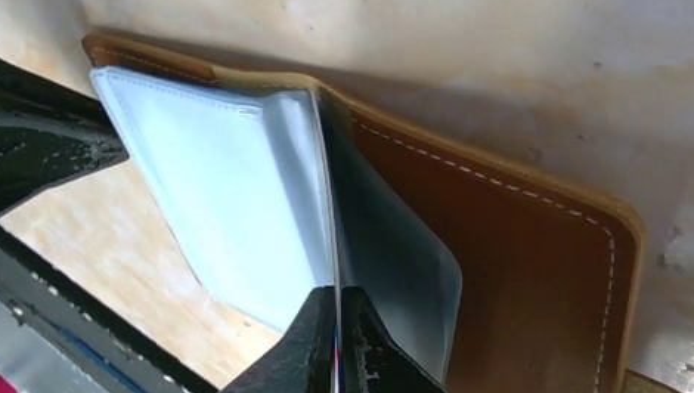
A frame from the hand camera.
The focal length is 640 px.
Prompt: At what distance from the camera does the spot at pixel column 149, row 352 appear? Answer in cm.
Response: 37.6

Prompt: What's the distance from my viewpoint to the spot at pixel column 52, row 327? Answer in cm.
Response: 46.8

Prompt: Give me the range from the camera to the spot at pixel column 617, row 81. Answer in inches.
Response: 3.8

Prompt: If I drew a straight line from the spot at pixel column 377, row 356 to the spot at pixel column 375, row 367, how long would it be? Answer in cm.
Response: 0.4

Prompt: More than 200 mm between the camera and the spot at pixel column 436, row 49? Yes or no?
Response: No.

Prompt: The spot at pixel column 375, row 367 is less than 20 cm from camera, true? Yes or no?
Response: Yes.

